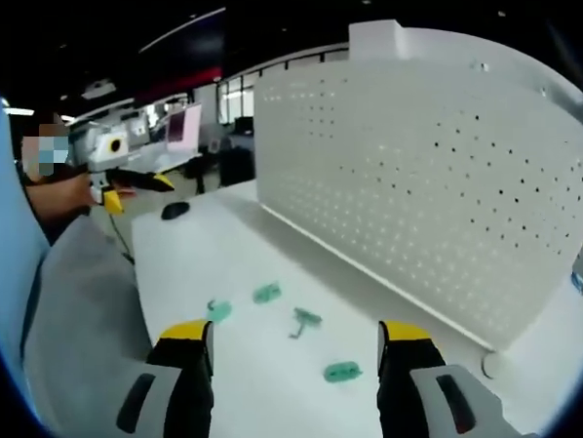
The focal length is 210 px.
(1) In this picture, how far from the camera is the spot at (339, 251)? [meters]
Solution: Maybe 0.412 meters.
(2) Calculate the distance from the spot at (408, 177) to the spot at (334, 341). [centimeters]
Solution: I get 25.3 centimeters.
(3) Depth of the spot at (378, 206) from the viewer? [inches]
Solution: Roughly 12.2 inches from the viewpoint.
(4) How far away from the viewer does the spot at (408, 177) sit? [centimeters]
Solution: Its depth is about 25.4 centimeters.
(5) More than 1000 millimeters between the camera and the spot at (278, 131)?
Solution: No.
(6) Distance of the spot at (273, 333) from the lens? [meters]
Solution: About 0.261 meters.
